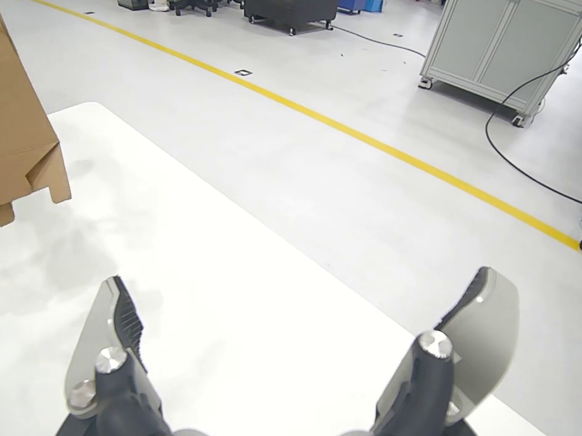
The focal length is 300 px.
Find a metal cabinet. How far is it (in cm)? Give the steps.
Pixel: (500, 37)
Edge pixels: (443, 10), (568, 60)
Size in the image = √((568 − 443)² + (60 − 10)²) = 135 px
True size ≈ 98.3 cm
Depth = focal length × true size ÷ size in the image = 300 × 98.3 ÷ 135 = 218.4 cm
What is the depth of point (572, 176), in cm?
191.1
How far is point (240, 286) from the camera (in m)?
0.39
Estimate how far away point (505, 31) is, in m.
2.04
